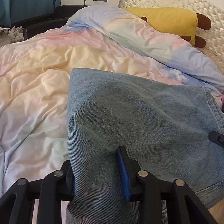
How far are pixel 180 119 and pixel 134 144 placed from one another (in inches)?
3.92

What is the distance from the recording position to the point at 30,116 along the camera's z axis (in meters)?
0.204

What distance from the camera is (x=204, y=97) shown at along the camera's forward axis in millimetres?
211

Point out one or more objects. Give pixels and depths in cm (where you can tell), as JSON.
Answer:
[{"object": "yellow plush pillow", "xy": [167, 20], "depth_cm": 43.1}, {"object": "crumpled pastel duvet", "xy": [7, 80], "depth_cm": 23.5}, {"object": "quilted headboard", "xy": [223, 28]}]

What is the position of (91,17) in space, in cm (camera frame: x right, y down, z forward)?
(-8.9, -49.2, 51.0)

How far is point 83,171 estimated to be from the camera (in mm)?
82

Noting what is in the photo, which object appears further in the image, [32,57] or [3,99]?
[32,57]

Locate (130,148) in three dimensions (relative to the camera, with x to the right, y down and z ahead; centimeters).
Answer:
(2.1, 3.9, 13.0)

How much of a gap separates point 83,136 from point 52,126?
12.7 centimetres

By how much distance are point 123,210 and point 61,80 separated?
271 mm

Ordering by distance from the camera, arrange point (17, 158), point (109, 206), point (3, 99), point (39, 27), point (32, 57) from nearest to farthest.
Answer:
point (109, 206) → point (17, 158) → point (3, 99) → point (32, 57) → point (39, 27)

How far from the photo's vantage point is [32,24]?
0.957m

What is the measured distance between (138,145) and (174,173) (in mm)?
65

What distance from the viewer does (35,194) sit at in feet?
0.185

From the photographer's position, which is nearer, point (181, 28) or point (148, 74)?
point (148, 74)

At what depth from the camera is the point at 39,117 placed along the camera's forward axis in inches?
8.12

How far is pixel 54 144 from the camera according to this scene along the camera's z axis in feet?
0.611

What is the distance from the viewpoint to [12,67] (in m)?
0.264
